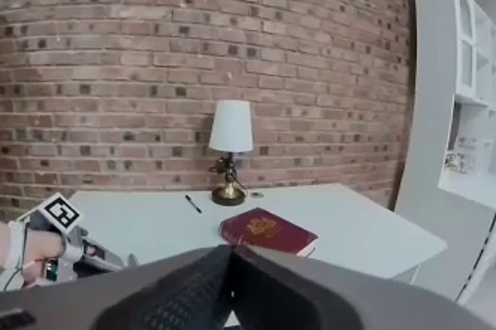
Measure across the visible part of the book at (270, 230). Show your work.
True size: about 24.9 cm
Endpoints: (223, 222), (316, 238)
Apparent size = sqrt((316 - 223)^2 + (238 - 222)^2) = 94 px
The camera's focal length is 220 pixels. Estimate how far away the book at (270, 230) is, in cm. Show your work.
Distance from the camera = focal length * true size / apparent size = 220 * 24.9 / 94 = 58.3 cm
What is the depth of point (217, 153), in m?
0.92
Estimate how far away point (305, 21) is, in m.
0.92
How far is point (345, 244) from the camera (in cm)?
56.7
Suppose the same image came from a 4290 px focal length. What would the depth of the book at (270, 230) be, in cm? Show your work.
Distance from the camera = focal length * true size / apparent size = 4290 * 24.9 / 94 = 1136.4 cm
